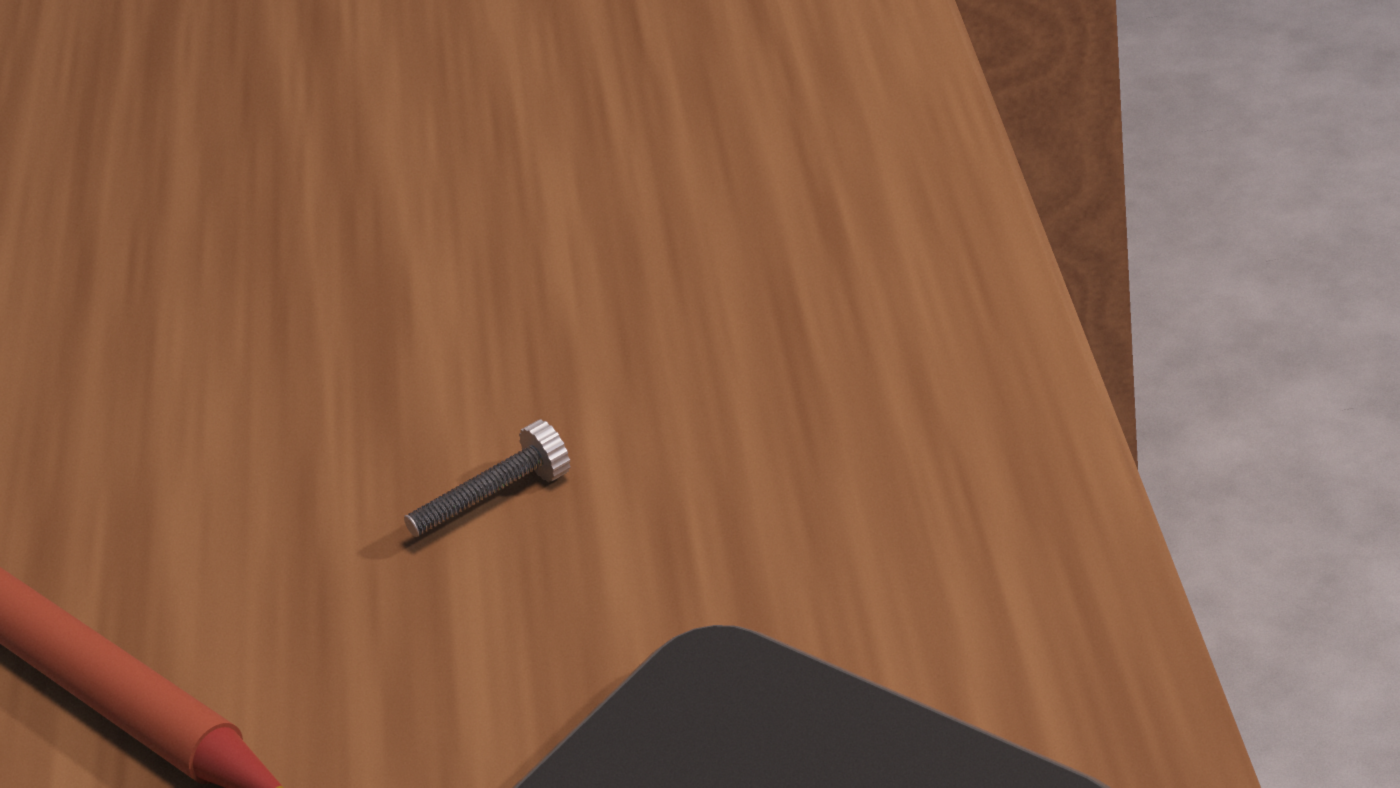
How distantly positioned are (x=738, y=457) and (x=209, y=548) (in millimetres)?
85

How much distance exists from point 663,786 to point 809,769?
0.020 m

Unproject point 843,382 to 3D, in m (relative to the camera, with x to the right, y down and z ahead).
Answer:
(0.023, -0.002, 0.453)

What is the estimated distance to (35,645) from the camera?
416 millimetres

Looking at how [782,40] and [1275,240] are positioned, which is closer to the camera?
[782,40]

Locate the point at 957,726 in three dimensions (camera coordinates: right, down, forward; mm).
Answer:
(35, 45, 377)

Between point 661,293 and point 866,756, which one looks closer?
point 866,756

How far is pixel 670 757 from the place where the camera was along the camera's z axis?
379mm

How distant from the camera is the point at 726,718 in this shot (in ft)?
1.260

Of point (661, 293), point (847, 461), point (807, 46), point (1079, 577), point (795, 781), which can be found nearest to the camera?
point (795, 781)

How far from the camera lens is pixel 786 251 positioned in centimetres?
48.5

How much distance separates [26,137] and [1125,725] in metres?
0.272

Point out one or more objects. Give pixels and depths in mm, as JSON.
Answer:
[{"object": "bolt", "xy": [532, 457], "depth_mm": 439}]

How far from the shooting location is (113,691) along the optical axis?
0.405 m

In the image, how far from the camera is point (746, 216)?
1.624 ft

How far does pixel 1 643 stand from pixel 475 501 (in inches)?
2.96

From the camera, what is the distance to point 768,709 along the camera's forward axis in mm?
384

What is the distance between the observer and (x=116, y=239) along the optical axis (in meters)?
0.517
